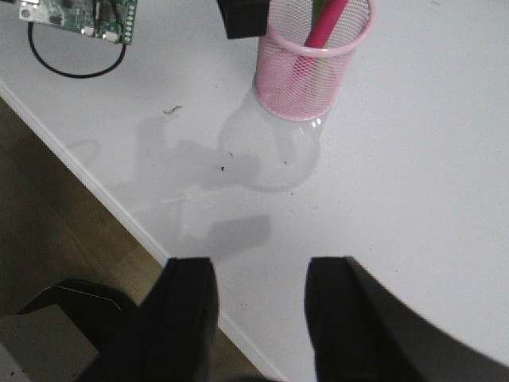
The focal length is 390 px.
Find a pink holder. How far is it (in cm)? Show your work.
Pixel: (297, 79)
Endpoints: (258, 51), (349, 62)
Size in pixels = √((349 - 258)² + (62 - 51)²) = 92 px
Actual size ≈ 7.3 cm
Depth = focal length · actual size / size in pixels = 390 · 7.3 / 92 = 30.9 cm
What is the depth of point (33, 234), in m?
1.060
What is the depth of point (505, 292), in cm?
32.0
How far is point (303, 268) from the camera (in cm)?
31.8
